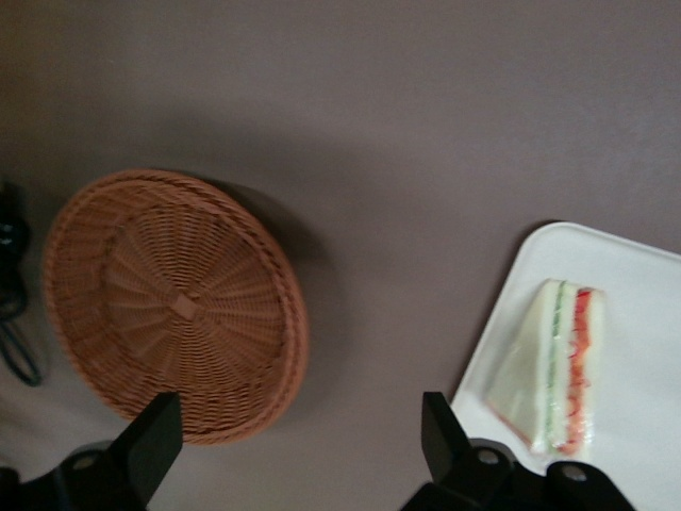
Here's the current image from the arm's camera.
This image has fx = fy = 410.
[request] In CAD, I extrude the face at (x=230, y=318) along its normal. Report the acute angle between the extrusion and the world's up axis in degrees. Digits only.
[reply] 2
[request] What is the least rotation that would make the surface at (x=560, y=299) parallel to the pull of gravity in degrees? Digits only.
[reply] 75
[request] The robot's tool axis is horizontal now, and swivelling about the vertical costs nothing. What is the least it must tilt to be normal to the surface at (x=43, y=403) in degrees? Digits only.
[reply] 90
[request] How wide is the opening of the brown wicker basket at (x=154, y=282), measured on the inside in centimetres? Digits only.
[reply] 27
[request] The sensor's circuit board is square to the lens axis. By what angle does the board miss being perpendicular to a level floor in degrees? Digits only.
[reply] 69
